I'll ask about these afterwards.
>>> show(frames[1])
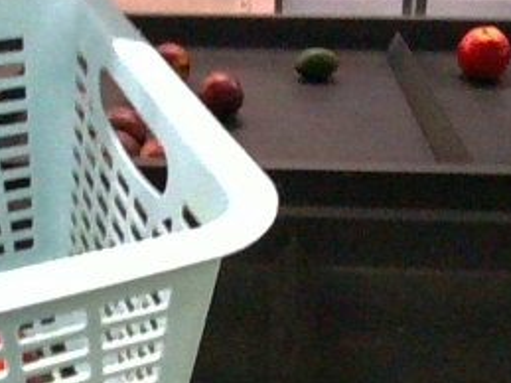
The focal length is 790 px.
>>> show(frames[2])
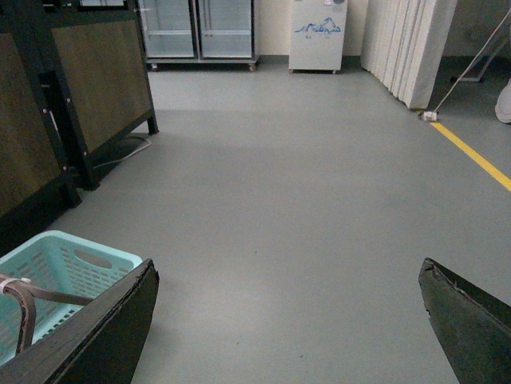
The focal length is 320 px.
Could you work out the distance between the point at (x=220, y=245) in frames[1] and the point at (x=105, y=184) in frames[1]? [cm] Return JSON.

{"value_cm": 18.7}

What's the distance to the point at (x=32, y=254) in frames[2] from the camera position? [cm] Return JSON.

{"value_cm": 66.8}

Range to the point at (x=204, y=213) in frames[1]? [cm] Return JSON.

{"value_cm": 32.8}

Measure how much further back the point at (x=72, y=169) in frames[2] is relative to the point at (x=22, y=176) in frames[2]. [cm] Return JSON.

{"value_cm": 30.1}

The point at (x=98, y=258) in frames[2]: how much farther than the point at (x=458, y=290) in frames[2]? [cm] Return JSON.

{"value_cm": 60.7}

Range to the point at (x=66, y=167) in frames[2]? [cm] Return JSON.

{"value_cm": 111.6}

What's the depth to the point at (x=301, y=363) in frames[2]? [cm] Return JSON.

{"value_cm": 66.3}

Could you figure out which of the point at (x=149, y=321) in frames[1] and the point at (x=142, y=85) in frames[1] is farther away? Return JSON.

{"value": "point at (x=142, y=85) in frames[1]"}

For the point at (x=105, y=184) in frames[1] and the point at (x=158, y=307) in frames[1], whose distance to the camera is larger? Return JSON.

{"value": "point at (x=105, y=184) in frames[1]"}

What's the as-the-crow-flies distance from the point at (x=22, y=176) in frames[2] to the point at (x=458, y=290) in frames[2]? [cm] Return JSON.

{"value_cm": 114.6}

